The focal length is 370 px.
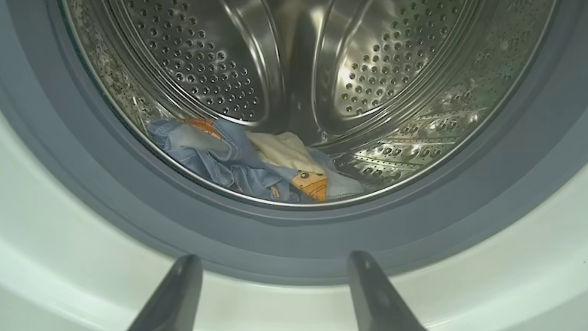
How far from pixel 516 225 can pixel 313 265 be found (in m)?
0.131

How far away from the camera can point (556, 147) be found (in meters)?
0.202

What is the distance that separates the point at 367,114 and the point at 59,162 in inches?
16.17

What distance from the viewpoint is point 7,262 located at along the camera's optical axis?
0.213m

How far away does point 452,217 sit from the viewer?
0.235 m

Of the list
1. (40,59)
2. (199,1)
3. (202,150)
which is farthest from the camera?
(199,1)

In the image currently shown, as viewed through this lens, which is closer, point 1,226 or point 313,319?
point 1,226

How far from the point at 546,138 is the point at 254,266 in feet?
0.612

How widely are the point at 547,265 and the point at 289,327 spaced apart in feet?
0.618

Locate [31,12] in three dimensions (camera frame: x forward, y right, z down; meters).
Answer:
(0.159, -0.113, -0.066)

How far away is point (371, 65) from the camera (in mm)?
490

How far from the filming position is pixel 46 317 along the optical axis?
233mm

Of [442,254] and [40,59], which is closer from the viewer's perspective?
[40,59]

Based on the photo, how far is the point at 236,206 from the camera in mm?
272

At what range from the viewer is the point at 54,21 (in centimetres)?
17.7

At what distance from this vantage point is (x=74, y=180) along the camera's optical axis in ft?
0.621

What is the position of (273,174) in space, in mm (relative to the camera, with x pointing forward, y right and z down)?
(355, -19, 10)

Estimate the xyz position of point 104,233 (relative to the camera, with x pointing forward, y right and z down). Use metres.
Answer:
(0.215, -0.112, 0.041)

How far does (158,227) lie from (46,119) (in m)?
0.081

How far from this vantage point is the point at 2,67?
153 millimetres

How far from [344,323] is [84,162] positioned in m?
0.215

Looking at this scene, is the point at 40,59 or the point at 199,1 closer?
the point at 40,59

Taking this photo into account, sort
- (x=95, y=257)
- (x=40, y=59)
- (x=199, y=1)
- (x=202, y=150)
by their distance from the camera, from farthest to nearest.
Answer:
(x=199, y=1) → (x=202, y=150) → (x=95, y=257) → (x=40, y=59)
